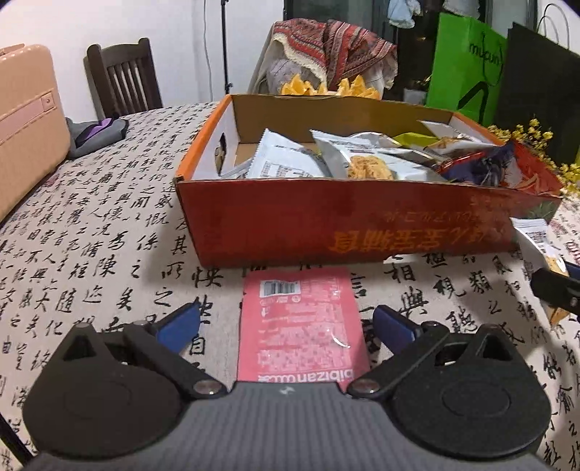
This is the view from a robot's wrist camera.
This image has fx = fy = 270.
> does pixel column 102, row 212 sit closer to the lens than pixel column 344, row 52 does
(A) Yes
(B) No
A
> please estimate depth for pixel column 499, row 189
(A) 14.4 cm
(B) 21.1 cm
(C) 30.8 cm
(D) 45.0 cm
A
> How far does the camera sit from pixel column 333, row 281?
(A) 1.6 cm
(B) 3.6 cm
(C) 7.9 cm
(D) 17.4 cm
D
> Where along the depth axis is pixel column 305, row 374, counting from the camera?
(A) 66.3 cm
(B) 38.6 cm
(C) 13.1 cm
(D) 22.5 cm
C
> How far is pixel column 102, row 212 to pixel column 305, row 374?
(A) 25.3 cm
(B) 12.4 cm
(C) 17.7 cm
A
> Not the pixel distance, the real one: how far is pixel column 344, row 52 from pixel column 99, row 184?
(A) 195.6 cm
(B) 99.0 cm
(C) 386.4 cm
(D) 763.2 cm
B
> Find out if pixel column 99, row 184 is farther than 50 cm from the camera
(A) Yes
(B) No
B
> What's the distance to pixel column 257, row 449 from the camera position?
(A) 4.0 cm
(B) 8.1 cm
A
